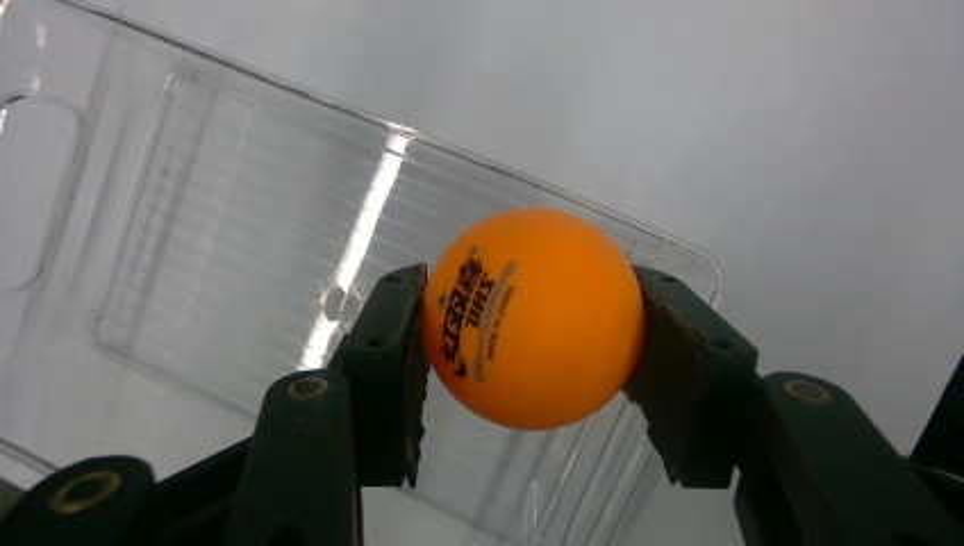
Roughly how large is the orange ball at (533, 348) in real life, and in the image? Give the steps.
Real span ≈ 3.6 cm
Endpoints: (533, 210), (533, 428)
Apparent span = 428 − 210 = 218 px
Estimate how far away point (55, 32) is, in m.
0.26
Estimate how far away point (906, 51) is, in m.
0.20
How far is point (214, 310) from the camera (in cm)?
25.4
